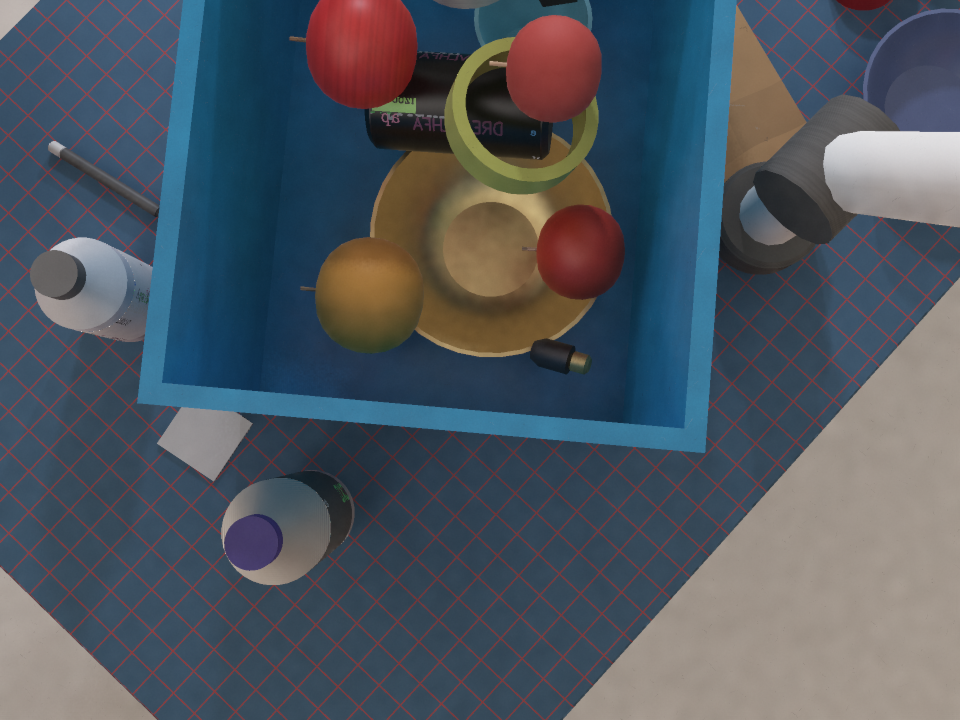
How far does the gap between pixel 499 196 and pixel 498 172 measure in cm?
16.1

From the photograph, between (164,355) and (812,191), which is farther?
(812,191)

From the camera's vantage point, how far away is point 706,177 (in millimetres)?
502

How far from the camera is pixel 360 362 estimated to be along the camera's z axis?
712 mm

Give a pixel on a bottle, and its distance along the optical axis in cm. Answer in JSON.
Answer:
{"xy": [286, 525], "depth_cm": 54.6}

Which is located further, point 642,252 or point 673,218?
point 642,252

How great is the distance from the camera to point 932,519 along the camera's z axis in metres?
1.36

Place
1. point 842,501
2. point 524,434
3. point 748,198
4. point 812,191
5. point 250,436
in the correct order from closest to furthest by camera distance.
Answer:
point 524,434
point 812,191
point 748,198
point 250,436
point 842,501

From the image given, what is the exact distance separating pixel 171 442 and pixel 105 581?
0.12 metres

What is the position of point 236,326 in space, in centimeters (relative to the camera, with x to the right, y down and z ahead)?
(-16.4, -2.3, 63.0)

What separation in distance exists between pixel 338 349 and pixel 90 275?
18.6 centimetres

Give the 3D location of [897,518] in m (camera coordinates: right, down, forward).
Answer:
(0.608, 0.231, 1.363)

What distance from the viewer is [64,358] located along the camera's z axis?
71.6 centimetres

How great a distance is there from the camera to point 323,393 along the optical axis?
0.71 metres

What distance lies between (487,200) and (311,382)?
0.19 metres

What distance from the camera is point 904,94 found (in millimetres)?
727

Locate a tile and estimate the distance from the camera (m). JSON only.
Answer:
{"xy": [205, 438], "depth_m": 0.708}

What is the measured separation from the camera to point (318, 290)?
1.980 ft

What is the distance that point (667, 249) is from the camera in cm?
58.5
